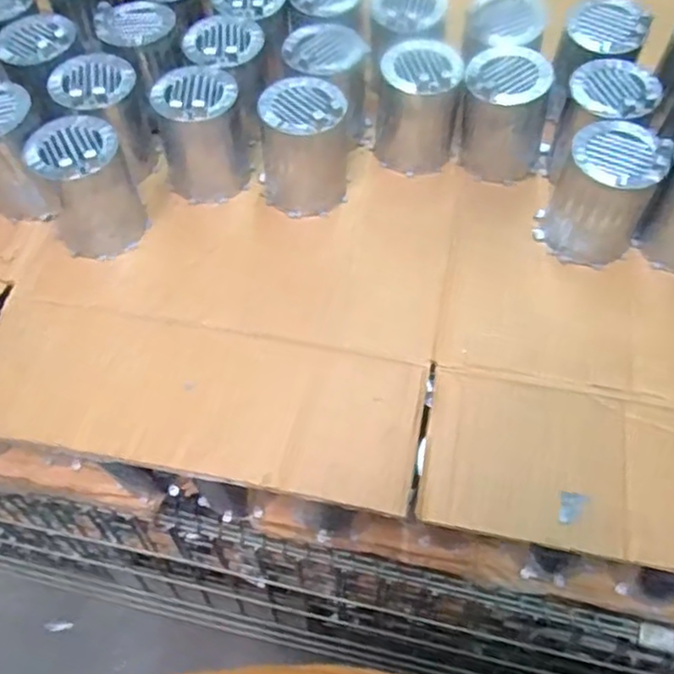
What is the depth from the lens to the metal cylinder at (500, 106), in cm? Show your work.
Opposite edges: (514, 45), (487, 181)
Real size parallel to the image plane ≈ 15.3 cm
Size in the image = sqrt((514 - 487)^2 + (181 - 45)^2) = 139 px
Focal length ≈ 670 px
Distance from the camera = focal length * real size / size in the image = 670 * 15.3 / 139 = 73.7 cm
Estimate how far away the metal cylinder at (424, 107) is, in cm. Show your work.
Opposite edges: (423, 39), (414, 174)
Real size parallel to the image plane ≈ 15.2 cm
Size in the image = sqrt((423 - 414)^2 + (174 - 39)^2) = 135 px
Distance from the camera = focal length * real size / size in the image = 670 * 15.2 / 135 = 75.4 cm
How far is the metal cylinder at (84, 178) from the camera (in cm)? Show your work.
Opposite edges: (55, 119), (121, 253)
Real size parallel to the image plane ≈ 15.3 cm
Size in the image = sqrt((121 - 55)^2 + (253 - 119)^2) = 149 px
Distance from the camera = focal length * real size / size in the image = 670 * 15.3 / 149 = 68.8 cm
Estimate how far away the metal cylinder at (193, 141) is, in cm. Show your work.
Opposite edges: (190, 66), (210, 202)
Real size parallel to the image plane ≈ 14.9 cm
Size in the image = sqrt((210 - 190)^2 + (202 - 66)^2) = 137 px
Distance from the camera = focal length * real size / size in the image = 670 * 14.9 / 137 = 72.9 cm
